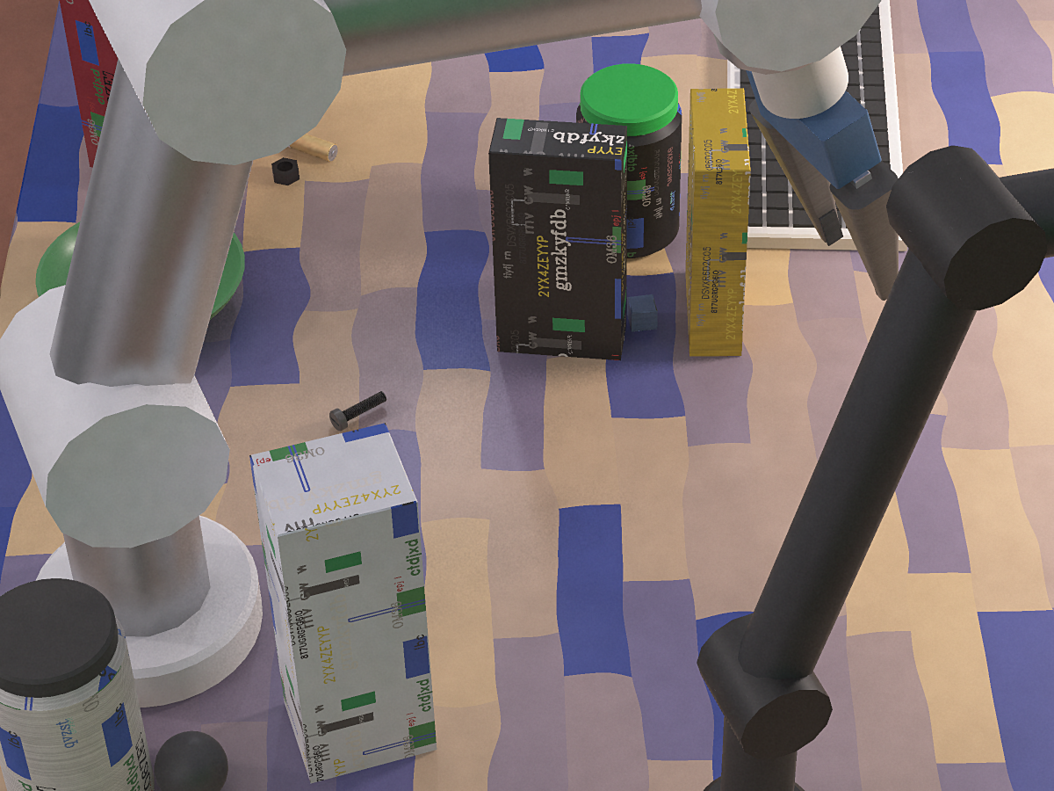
3D distance between the nut at (285,171) and the ball at (191,763): 0.6 meters
3D dist the bolt at (355,410) to point (925,494): 0.4 meters
distance camera to the battery at (315,147): 1.9 meters
real distance the battery at (315,147) to point (847,631): 0.6 meters
point (990,177) → point (578,317) length: 0.6 meters
